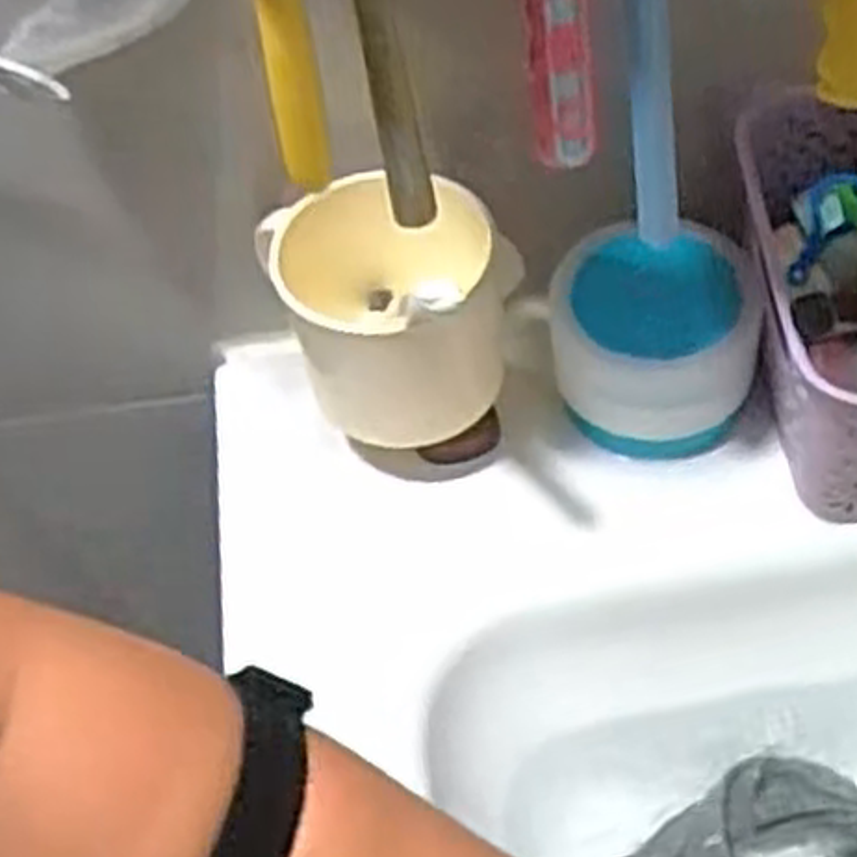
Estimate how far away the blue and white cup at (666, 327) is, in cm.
57.6
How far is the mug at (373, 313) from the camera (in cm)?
56.0
